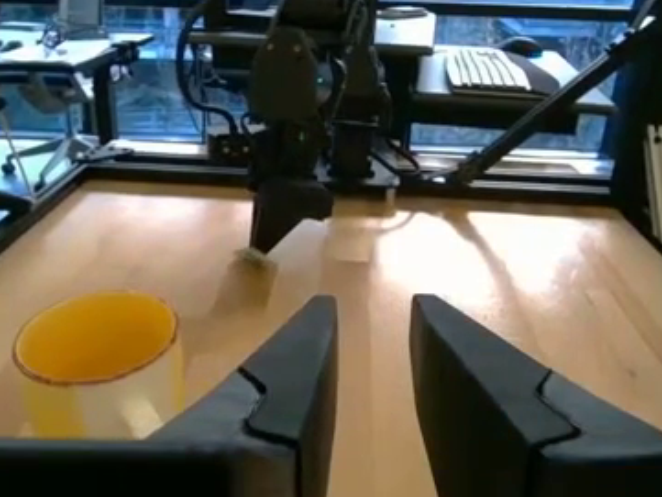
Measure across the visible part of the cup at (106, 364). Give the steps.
Real span ≈ 8.3 cm
Endpoints: (15, 364), (182, 364)
Span in pixels = 182 − 15 = 167 px
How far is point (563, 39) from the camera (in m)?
3.07
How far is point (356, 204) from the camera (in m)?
0.77
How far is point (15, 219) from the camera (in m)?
0.65
